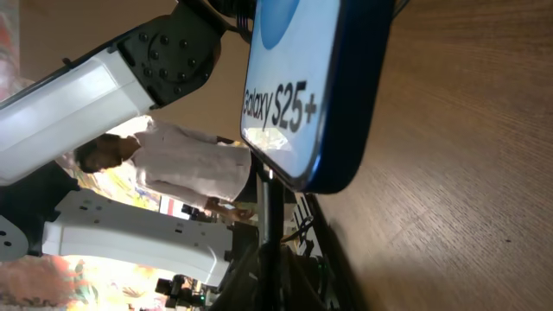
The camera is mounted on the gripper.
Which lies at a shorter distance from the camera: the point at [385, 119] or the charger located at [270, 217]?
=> I'd say the charger located at [270, 217].
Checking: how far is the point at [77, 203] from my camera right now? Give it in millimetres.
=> Around 312 millimetres.
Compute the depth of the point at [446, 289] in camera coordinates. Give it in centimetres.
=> I'd estimate 24 centimetres.
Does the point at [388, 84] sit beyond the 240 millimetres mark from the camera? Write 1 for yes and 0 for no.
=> 1
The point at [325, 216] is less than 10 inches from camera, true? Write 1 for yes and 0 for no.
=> 0
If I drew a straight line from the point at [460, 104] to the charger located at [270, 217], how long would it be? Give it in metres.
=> Best guess: 0.27 metres.
